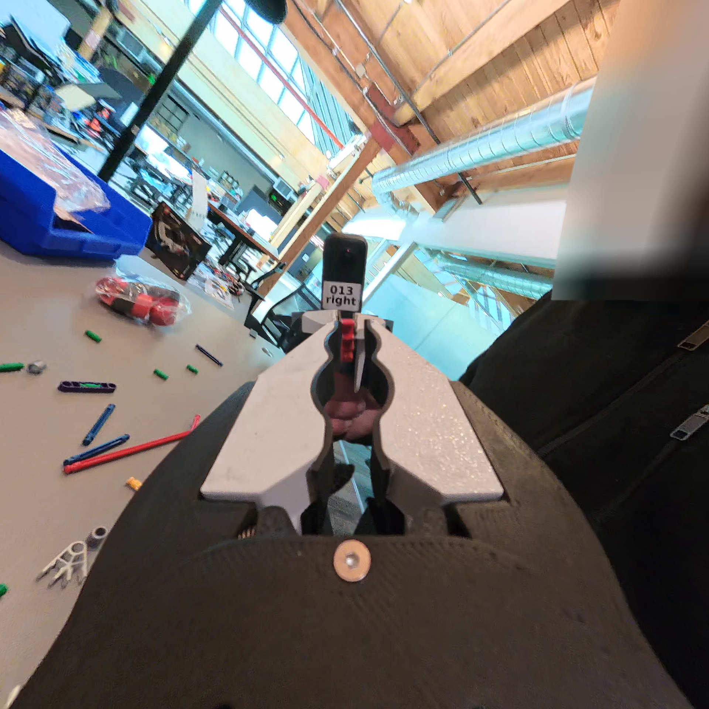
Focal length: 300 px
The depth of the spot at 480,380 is 0.4 meters.
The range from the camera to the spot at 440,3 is 2.4 meters.
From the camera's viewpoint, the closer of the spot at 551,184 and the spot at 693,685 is the spot at 693,685.
